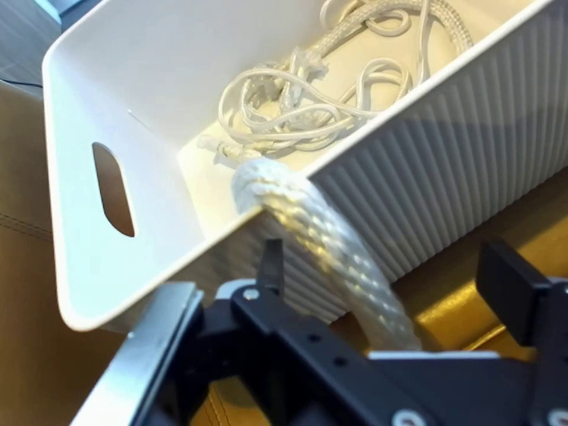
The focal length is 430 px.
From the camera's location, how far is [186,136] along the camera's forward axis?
0.48 meters

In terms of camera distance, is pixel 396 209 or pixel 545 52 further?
pixel 396 209

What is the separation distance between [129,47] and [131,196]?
0.501ft

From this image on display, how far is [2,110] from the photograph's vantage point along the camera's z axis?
0.38 metres

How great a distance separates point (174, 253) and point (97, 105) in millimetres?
154

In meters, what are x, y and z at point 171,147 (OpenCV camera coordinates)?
(-0.120, -0.070, 0.475)

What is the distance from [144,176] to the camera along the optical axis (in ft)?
1.23

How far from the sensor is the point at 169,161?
45.1cm

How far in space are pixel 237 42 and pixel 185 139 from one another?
11.7 cm

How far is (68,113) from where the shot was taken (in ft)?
1.05

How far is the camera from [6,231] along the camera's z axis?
289 mm

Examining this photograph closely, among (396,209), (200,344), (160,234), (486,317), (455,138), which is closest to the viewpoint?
(200,344)

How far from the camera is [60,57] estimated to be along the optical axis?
0.37m

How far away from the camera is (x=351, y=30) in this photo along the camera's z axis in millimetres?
439

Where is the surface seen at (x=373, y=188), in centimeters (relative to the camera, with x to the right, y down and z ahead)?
(4.4, -1.2, 21.0)

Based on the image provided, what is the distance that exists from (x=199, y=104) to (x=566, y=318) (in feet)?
1.37

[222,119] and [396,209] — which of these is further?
[222,119]
